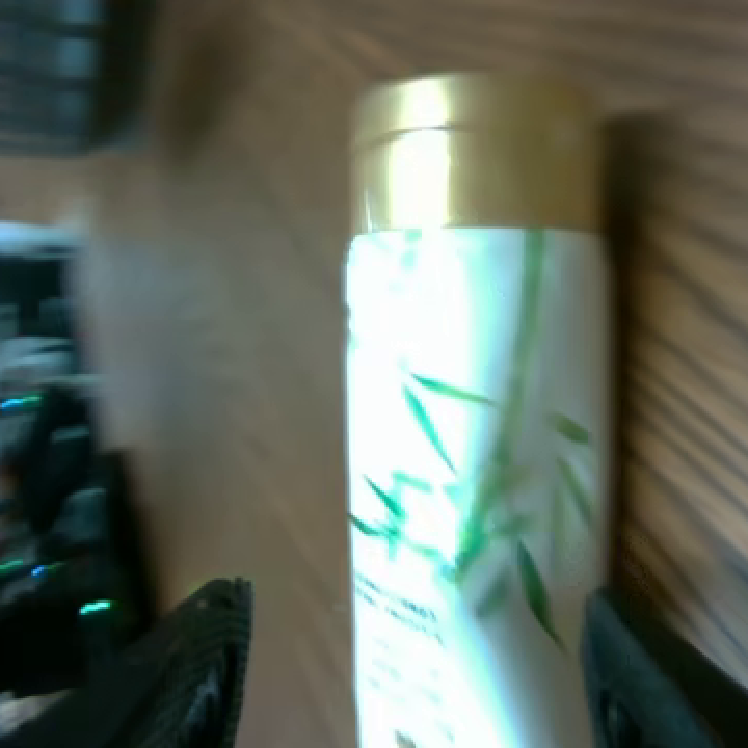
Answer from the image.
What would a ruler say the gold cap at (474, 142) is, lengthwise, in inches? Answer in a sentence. I'd say 1.7 inches.
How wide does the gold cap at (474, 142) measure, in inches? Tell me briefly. Around 1.0 inches, I'd say.
